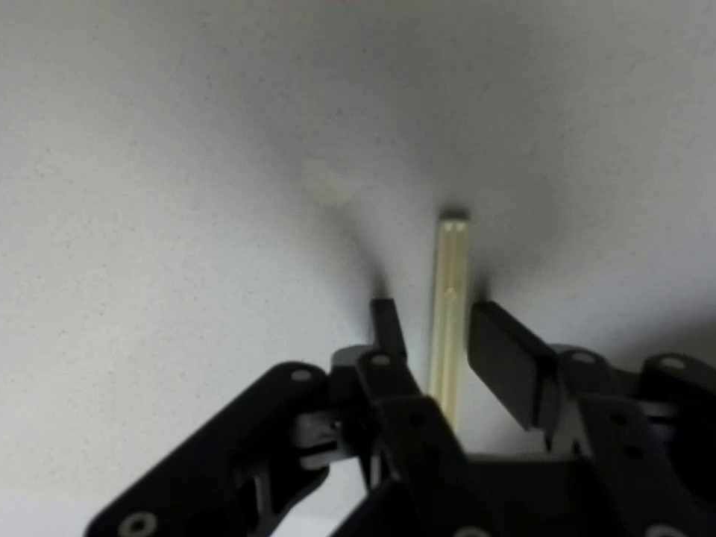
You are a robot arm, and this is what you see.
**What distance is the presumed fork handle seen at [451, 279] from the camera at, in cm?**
16.3 cm

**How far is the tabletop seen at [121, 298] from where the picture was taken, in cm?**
17.1 cm

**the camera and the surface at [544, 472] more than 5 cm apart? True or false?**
true

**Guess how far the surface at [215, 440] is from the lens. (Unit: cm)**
9.8 cm

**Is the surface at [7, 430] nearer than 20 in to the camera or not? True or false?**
true

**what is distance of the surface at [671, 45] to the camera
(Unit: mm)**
147 mm

